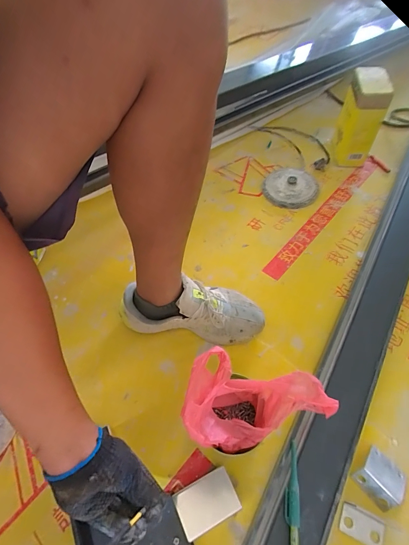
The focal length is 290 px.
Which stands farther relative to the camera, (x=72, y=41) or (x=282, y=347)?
(x=282, y=347)

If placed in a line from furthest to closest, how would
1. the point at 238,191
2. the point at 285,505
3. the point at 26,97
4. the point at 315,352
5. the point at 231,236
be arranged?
1. the point at 238,191
2. the point at 231,236
3. the point at 315,352
4. the point at 285,505
5. the point at 26,97

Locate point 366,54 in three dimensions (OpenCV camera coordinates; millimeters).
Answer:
(487, -656, 880)

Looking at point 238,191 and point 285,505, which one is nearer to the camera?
point 285,505

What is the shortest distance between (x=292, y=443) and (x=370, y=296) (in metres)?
0.309

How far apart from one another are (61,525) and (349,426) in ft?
1.573

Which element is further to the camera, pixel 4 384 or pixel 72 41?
pixel 4 384

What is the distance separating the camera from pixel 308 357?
563 millimetres

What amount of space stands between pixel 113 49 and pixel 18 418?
36.0cm

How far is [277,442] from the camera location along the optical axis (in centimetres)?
49.5

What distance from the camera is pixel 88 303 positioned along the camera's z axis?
66.8 cm

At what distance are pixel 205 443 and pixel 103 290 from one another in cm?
40.8

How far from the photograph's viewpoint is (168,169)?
1.064 feet

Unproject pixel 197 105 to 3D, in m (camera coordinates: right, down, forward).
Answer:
(-0.007, -0.162, 0.286)

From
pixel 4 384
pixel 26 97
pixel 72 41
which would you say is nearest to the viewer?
pixel 72 41

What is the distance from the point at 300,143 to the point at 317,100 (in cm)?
16.1

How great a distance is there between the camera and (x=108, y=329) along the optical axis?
628 mm

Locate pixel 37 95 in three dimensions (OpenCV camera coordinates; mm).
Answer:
(-141, -150, 248)

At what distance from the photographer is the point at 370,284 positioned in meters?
0.584

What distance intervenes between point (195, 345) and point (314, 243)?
0.362 metres

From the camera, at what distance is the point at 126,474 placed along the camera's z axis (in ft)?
1.169

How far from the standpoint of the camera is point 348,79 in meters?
0.809

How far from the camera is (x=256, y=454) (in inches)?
19.35
